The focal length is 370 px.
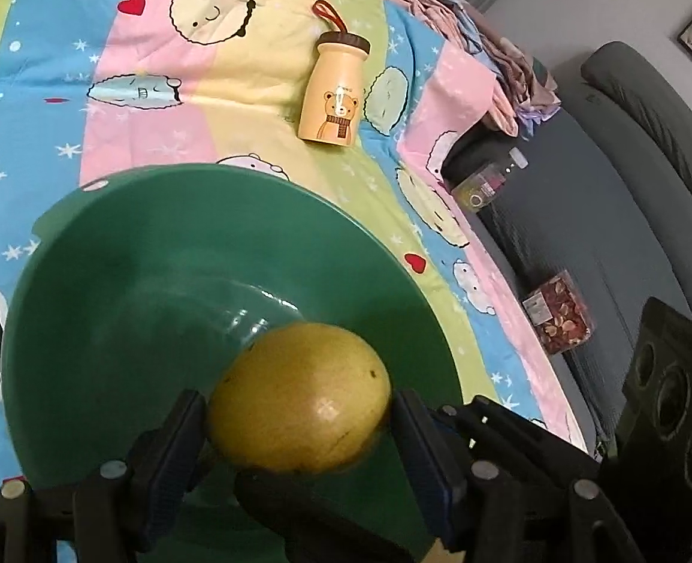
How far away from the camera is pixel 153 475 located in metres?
0.066

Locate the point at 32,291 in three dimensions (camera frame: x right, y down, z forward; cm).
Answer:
(-10.7, 0.1, 9.2)

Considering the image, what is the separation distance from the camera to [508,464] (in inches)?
4.78

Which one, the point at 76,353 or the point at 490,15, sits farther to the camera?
the point at 490,15

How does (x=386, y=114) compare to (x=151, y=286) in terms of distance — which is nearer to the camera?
(x=151, y=286)

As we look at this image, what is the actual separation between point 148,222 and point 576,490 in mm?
194

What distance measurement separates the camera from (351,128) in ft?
1.302

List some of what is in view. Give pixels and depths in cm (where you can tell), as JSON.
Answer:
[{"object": "striped cartoon-print cloth", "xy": [2, 109]}, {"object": "small patterned box", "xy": [558, 319], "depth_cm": 55.4}, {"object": "grey sofa", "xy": [661, 169]}, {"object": "green bowl", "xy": [72, 296], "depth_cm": 12.5}, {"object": "small yellow bottle", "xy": [335, 93], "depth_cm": 37.4}]

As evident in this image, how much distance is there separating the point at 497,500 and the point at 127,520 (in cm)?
8.0

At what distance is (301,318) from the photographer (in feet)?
0.780

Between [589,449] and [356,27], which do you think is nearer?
[356,27]

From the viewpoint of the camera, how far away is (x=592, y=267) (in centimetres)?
58.5

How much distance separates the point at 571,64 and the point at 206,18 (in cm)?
114.4

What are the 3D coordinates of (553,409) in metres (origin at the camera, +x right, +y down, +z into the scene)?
(0.312, 0.179, 0.455)

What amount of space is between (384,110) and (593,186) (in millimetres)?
480

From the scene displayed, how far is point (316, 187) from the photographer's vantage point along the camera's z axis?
36.0 centimetres

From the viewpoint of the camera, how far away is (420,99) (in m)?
0.543

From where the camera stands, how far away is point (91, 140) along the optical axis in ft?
0.753
